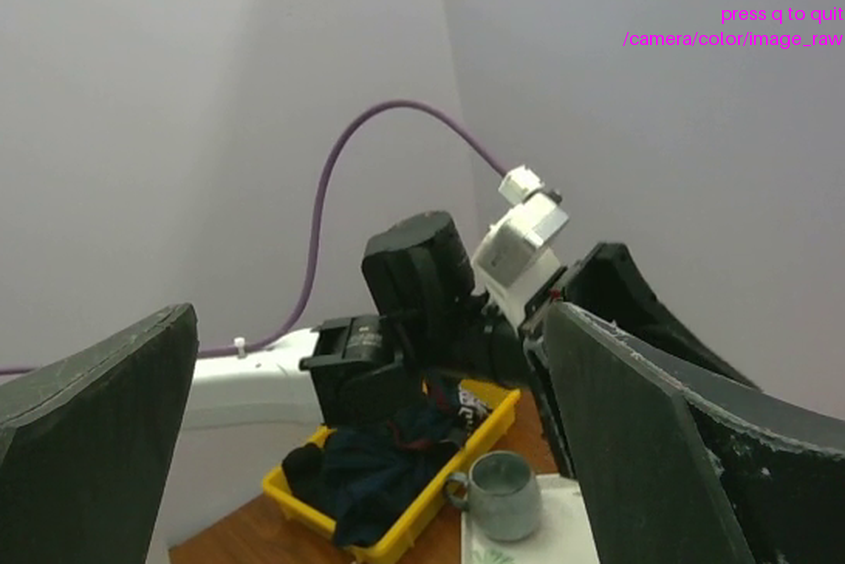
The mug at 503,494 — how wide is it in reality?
10 centimetres

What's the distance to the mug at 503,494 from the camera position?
75 centimetres

